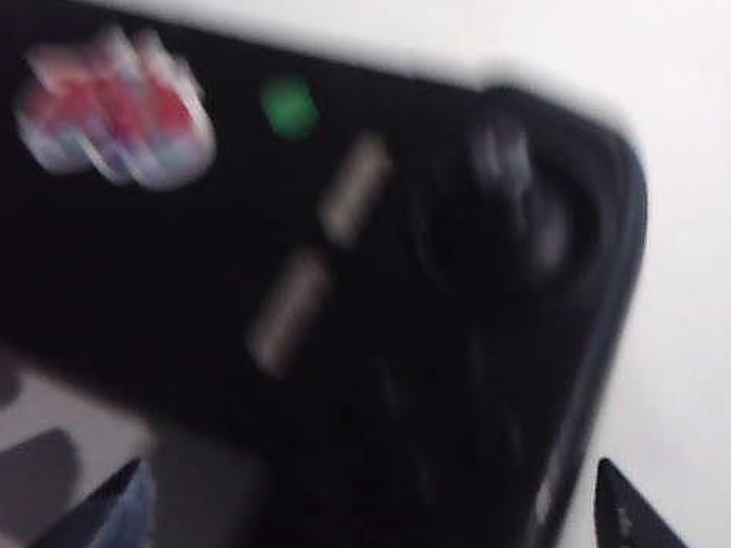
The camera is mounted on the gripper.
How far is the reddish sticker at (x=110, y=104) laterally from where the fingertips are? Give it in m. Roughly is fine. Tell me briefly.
0.06 metres to the left or so.

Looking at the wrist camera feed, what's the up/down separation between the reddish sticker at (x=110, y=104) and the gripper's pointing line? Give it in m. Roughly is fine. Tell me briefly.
It's 0.02 metres up.

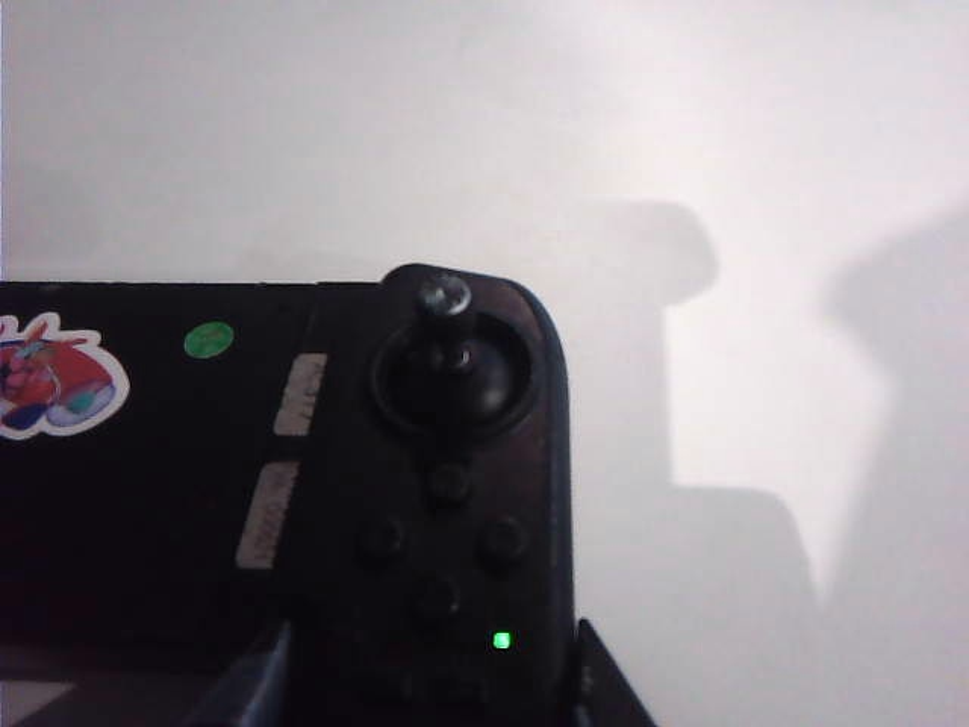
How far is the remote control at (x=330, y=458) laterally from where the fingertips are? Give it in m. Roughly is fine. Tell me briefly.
0.02 metres to the left or so.

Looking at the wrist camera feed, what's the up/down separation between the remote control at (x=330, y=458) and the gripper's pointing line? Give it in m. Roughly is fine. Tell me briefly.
It's 0.01 metres up.

